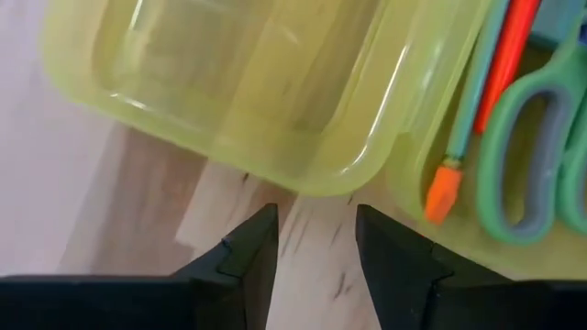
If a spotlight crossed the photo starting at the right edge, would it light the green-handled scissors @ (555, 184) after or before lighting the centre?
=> Before
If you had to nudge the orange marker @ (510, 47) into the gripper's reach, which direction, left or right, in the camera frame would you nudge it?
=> Left
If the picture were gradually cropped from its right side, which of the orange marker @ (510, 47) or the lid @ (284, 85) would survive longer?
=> The lid
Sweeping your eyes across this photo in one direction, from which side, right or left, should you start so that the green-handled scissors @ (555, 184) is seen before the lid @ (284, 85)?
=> Right
